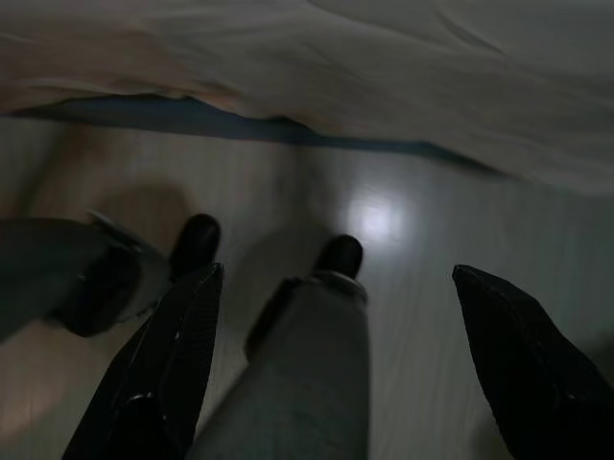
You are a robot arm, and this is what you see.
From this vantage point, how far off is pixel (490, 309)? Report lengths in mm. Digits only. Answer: 91
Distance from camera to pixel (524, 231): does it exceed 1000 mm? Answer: no
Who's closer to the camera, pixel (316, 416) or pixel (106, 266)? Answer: pixel (316, 416)
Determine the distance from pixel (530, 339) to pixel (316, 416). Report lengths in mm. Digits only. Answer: 87
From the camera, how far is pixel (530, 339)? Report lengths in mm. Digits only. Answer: 76
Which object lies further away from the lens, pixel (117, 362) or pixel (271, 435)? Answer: pixel (271, 435)
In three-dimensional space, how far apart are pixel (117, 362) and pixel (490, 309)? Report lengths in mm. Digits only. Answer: 81
